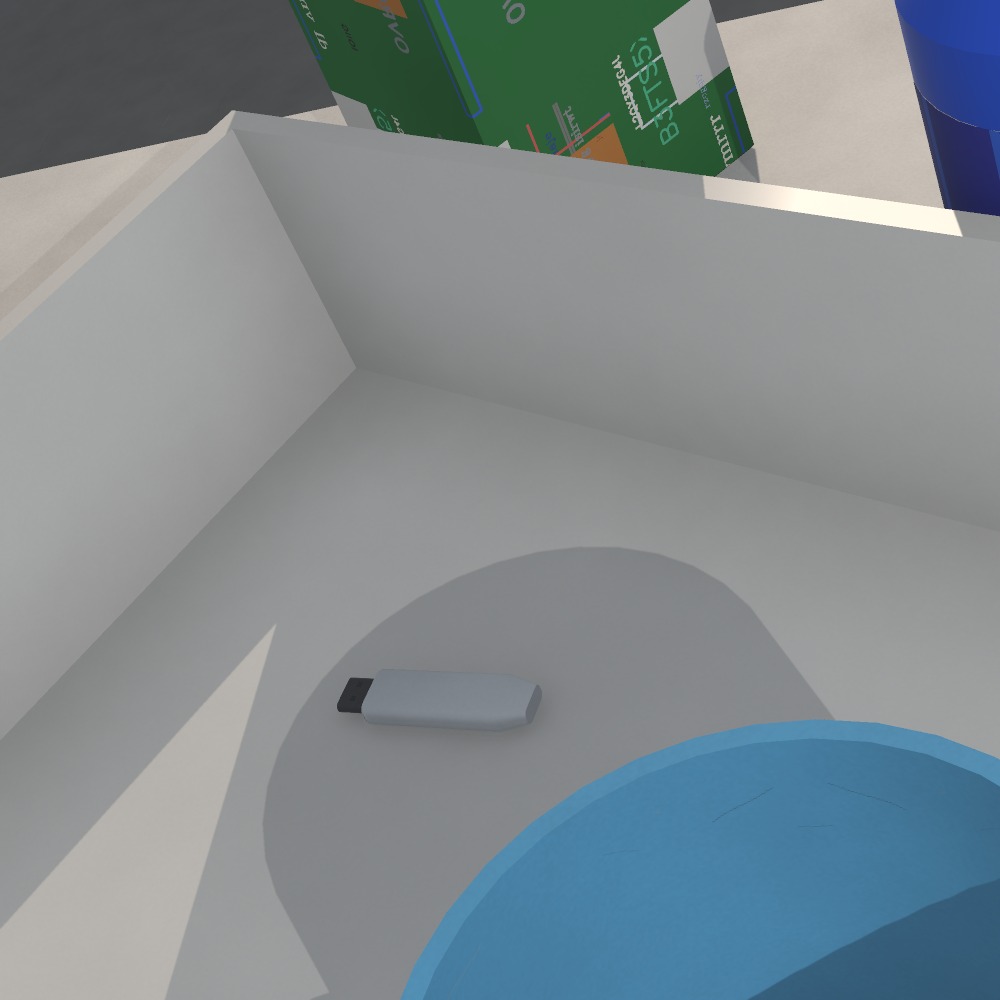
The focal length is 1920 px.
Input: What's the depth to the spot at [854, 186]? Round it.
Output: 18 in
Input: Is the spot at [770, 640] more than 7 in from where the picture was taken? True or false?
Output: True
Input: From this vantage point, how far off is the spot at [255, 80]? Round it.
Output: 93 in
